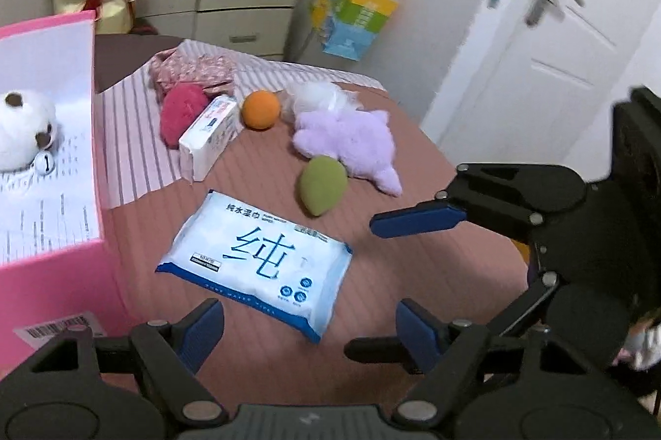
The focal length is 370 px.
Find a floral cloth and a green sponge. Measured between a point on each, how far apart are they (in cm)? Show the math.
Floral cloth: at (196, 67), depth: about 32.3 cm
Green sponge: at (323, 184), depth: about 30.8 cm
Gap across the image: about 16.9 cm
Depth gap = 32.3 - 30.8 = 1.5 cm
Distance = sqrt(gap across the image^2 + depth gap^2) = sqrt(16.9^2 + 1.5^2) = 17.0 cm
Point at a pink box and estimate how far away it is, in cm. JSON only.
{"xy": [9, 289], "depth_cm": 11.8}
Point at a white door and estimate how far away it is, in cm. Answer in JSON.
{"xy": [549, 38], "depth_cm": 69.0}
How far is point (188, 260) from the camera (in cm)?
23.7
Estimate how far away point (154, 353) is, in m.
0.081
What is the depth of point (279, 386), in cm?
21.8
